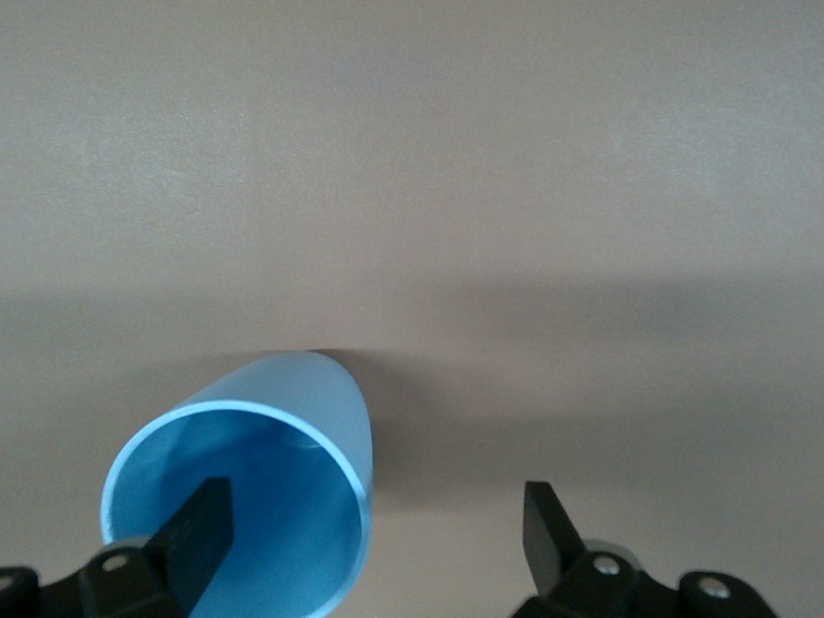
For alignment with the light-blue cup, how should the TCP move sideways and vertically in the tool frame? A rough figure will do.
Left: 3 centimeters, then down: 3 centimeters
Along the viewing direction, how far away is the light-blue cup? A rough figure will do.
19 centimeters
